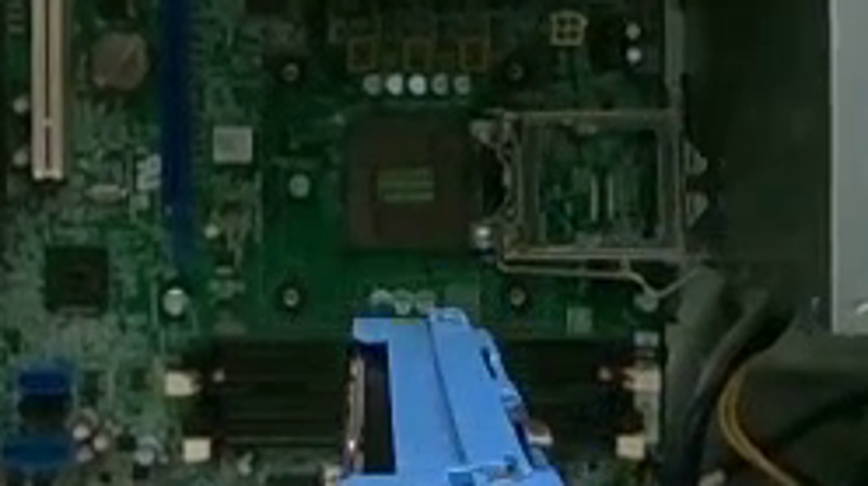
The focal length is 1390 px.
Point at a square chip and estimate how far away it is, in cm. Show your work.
Position in the image: (414, 180)
Edge pixels: (411, 117), (411, 249)
Size in the image = 249 - 117 = 132 px
Actual size ≈ 4.4 cm
Depth = focal length × actual size / size in the image = 1390 × 4.4 / 132 = 46.3 cm
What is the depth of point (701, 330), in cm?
46.9
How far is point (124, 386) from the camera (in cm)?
46.0
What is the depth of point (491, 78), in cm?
45.8
